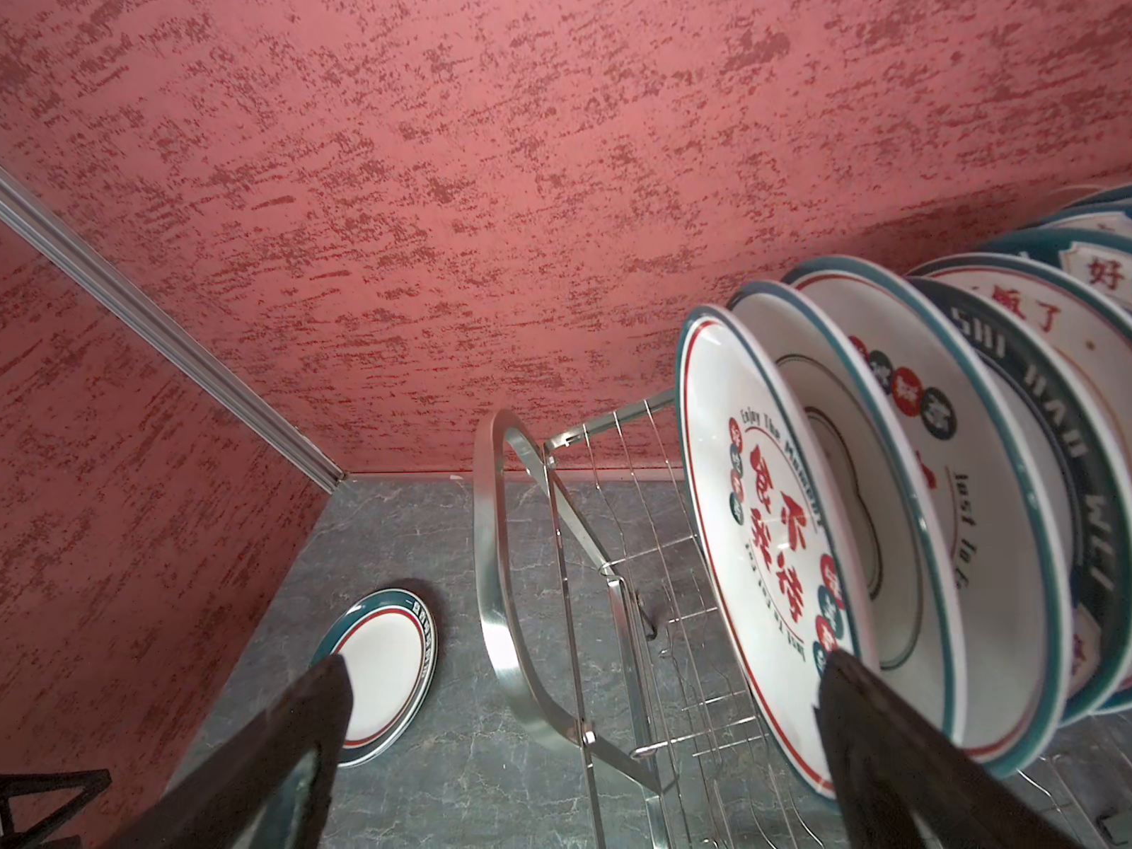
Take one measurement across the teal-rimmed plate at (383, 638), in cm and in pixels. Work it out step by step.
Actual size ≈ 19.3 cm
Edges: (362, 599), (397, 737)
Apparent size = √((397 − 362)² + (737 − 599)²) = 142 px
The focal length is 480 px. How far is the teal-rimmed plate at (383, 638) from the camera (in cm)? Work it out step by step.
Depth = focal length × actual size ÷ apparent size = 480 × 19.3 ÷ 142 = 65.2 cm
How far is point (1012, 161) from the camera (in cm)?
34.4
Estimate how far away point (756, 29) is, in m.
0.316
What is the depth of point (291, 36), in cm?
37.7
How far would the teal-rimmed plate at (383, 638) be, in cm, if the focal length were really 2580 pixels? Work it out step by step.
Depth = focal length × actual size ÷ apparent size = 2580 × 19.3 ÷ 142 = 350.7 cm
